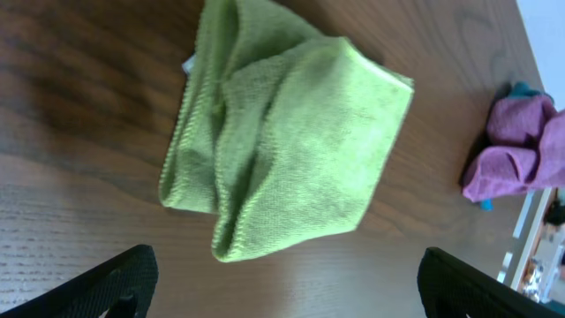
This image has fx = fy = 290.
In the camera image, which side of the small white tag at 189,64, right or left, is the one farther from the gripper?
left
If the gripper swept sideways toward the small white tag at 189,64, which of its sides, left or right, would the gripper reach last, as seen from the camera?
left
